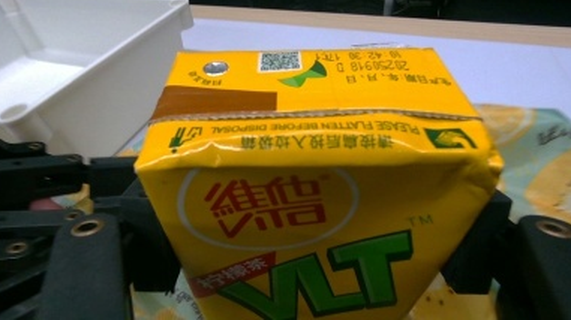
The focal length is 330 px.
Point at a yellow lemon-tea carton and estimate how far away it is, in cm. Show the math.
Pixel: (313, 186)
Endpoints: (141, 183), (496, 183)
Size in pixels = 496 - 141 = 355 px
Actual size ≈ 6.2 cm
Distance = focal length * actual size / size in pixels = 330 * 6.2 / 355 = 5.8 cm
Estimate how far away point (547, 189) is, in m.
0.145
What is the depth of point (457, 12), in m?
0.855
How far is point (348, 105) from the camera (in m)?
0.061
